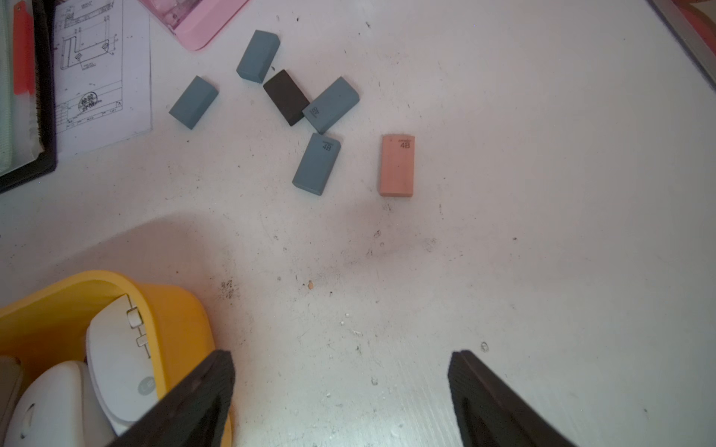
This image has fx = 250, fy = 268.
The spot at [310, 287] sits 20 centimeters from the camera.
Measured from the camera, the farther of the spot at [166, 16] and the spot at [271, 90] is the spot at [166, 16].
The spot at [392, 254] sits 19 centimeters from the camera.
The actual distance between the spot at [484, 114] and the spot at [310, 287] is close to 19 centimeters.
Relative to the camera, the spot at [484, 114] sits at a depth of 20 centimeters.
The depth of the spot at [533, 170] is 19 centimeters.
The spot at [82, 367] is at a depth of 16 centimeters.
